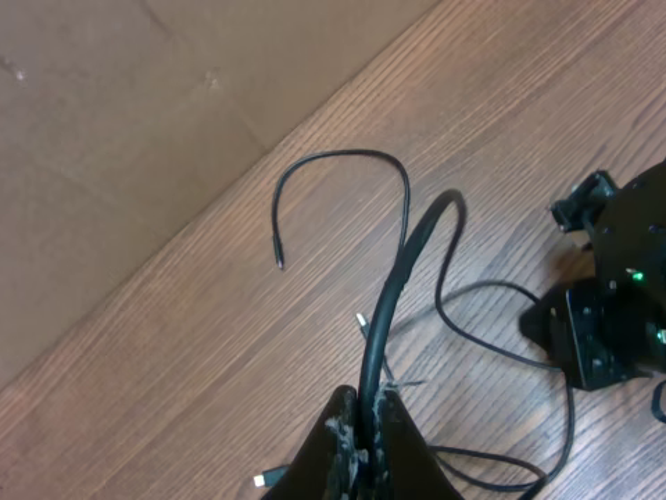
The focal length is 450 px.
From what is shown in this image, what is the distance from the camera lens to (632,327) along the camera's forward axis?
9.73 inches

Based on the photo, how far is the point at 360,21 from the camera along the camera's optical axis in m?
0.468

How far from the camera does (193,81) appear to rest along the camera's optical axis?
40.5 centimetres

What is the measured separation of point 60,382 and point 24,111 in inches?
11.61

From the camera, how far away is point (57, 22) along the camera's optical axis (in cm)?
31.8

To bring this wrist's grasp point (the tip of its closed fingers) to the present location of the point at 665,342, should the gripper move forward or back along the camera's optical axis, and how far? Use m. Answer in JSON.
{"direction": "forward", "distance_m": 0.132}

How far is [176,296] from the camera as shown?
0.492 m

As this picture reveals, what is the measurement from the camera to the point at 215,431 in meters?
0.433

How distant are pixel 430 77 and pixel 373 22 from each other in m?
0.083

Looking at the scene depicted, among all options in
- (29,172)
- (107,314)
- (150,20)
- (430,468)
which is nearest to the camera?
(430,468)

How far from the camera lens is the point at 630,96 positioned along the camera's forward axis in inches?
16.18

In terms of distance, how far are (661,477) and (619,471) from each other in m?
0.029

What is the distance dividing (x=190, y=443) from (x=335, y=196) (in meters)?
0.277

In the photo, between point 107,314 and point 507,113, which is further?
point 107,314

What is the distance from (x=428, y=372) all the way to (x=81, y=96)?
1.168 feet

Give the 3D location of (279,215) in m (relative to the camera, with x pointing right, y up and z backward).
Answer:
(-0.055, 0.036, -0.486)

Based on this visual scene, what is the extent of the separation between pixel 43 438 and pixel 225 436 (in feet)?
0.674

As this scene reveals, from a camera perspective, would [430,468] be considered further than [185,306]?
No

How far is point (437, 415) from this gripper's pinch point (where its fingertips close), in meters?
0.312

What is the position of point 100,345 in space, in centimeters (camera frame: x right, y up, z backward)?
(-24.6, -10.1, -50.2)

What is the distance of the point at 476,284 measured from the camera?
1.316ft

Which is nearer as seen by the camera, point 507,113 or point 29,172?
point 29,172

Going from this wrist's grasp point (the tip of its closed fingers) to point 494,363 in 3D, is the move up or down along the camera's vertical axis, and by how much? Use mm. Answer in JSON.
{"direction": "down", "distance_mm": 63}

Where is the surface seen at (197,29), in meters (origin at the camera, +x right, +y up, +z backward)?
(-0.109, 0.179, -0.377)

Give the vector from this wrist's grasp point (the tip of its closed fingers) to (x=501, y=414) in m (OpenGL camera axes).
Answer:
(0.132, -0.102, -0.267)

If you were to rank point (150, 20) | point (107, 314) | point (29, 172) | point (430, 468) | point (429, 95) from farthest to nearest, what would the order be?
point (107, 314) > point (429, 95) > point (29, 172) > point (150, 20) > point (430, 468)

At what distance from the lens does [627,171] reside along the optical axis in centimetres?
39.0
